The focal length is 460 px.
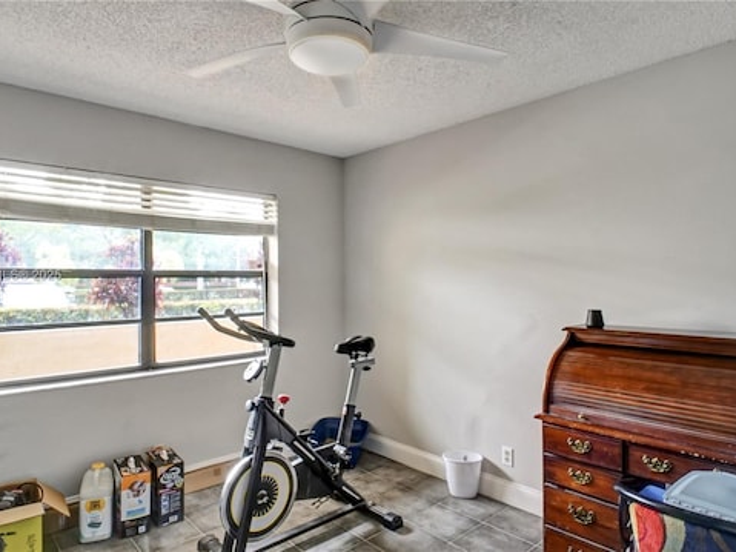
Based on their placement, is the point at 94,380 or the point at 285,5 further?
the point at 94,380

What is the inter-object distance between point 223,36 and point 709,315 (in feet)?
8.56

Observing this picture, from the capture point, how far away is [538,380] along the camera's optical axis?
283 cm

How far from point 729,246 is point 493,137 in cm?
145

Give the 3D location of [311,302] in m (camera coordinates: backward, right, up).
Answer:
(-3.91, -0.49, -0.22)

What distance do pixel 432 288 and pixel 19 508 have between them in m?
2.73

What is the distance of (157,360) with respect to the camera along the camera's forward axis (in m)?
3.16

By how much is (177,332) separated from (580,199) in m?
2.78

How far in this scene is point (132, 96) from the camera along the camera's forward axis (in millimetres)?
2694

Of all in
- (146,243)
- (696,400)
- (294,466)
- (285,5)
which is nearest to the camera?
(285,5)

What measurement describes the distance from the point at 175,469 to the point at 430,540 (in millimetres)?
1521

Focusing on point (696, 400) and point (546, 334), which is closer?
point (696, 400)

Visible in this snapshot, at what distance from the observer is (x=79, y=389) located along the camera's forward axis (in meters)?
2.73

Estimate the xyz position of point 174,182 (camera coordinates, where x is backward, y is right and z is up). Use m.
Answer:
(-3.13, -1.33, 0.64)

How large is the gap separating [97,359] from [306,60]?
232 centimetres

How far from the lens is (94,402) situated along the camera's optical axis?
9.13ft

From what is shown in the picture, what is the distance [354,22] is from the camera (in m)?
1.65

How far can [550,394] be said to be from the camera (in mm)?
2264

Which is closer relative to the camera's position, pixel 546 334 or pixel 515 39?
pixel 515 39

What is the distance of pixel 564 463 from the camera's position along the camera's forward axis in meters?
2.15

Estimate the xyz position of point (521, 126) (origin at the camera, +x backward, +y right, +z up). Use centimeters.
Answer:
(-295, 97, 94)

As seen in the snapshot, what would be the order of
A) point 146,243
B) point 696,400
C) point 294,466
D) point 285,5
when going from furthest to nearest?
point 146,243
point 294,466
point 696,400
point 285,5

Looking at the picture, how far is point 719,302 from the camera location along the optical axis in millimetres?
2231
